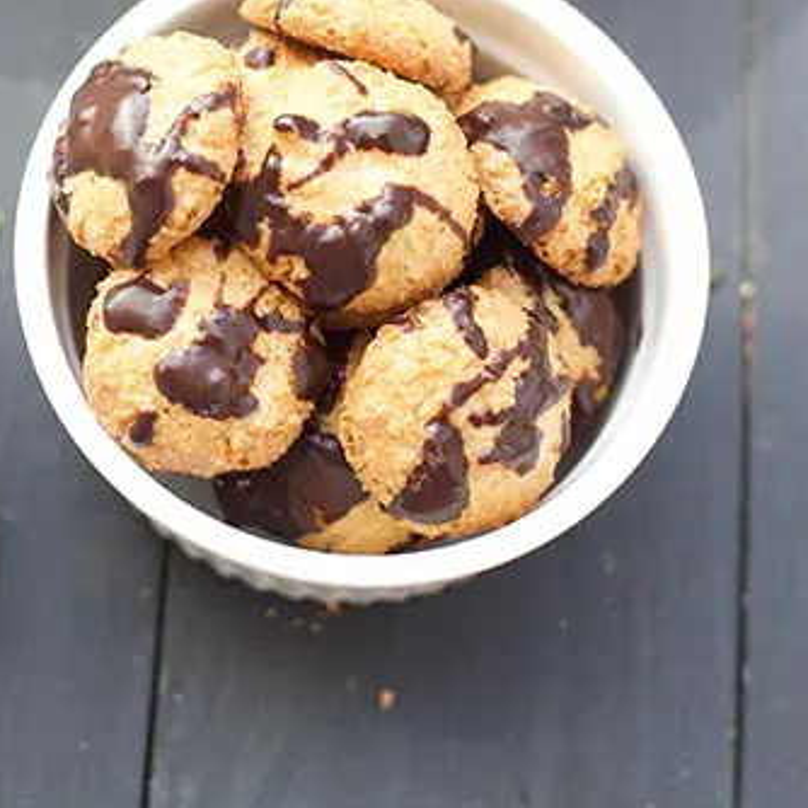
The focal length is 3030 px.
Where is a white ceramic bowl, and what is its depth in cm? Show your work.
Location: (501, 47)
Edge pixels: (66, 424), (671, 119)
Size in the image = √((671 - 66)² + (424 - 119)²) = 678 px
Physical size ≈ 10.3 cm
Distance = focal length · physical size / size in the image = 3030 · 10.3 / 678 = 46.0 cm
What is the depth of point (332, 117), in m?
0.441
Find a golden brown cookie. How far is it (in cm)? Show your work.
Location: (351, 187)
Edge pixels: (279, 61), (414, 301)
Size in the image = √((414 - 279)² + (301 - 61)²) = 275 px
Physical size ≈ 4.0 cm
Distance = focal length · physical size / size in the image = 3030 · 4.0 / 275 = 44.1 cm
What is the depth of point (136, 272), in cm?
44.5
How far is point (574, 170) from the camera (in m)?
0.449
